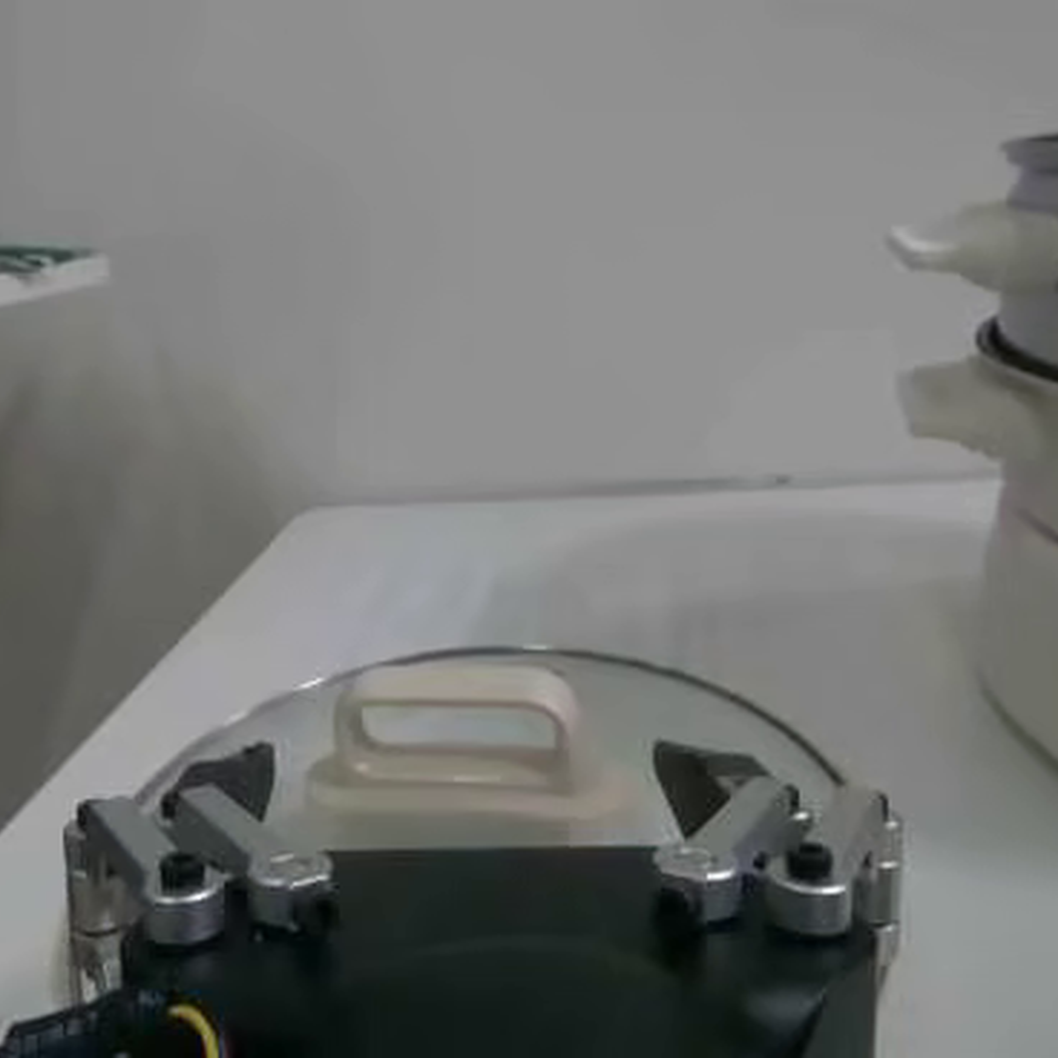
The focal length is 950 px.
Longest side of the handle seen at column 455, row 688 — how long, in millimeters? Around 85 mm
